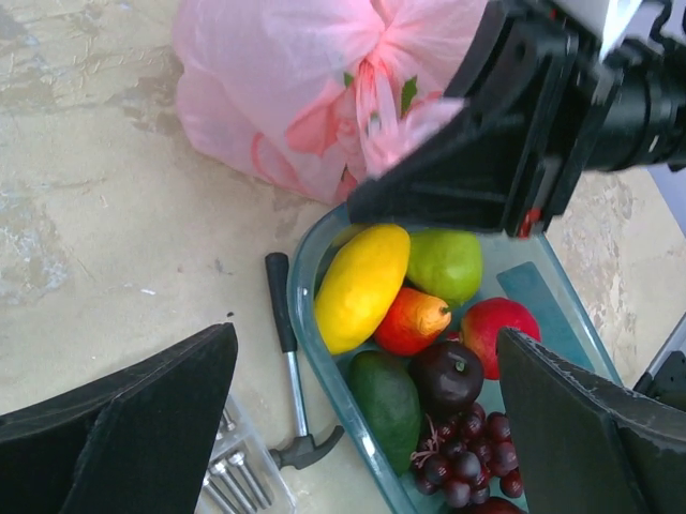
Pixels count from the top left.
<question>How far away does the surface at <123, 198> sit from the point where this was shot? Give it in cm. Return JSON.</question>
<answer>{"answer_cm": 35.6}</answer>
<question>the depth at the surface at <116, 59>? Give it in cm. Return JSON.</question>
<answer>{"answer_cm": 37.9}</answer>
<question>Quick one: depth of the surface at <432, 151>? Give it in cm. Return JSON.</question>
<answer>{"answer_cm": 21.0}</answer>
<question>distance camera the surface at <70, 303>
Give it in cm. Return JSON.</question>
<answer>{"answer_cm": 32.6}</answer>
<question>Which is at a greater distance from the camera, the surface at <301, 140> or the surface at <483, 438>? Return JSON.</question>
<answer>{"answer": "surface at <483, 438>"}</answer>
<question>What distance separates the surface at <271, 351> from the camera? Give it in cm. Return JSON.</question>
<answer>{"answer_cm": 37.0}</answer>
